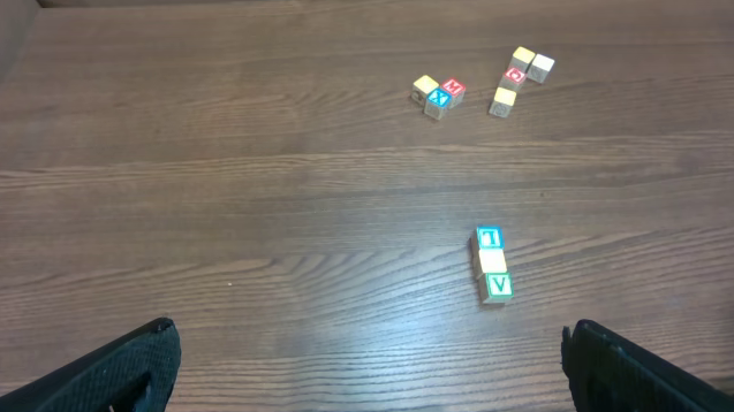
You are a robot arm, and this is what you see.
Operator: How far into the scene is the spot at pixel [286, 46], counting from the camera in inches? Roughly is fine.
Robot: 26 inches
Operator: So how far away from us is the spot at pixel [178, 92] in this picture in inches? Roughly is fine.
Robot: 24 inches
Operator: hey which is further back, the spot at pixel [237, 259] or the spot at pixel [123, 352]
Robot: the spot at pixel [237, 259]
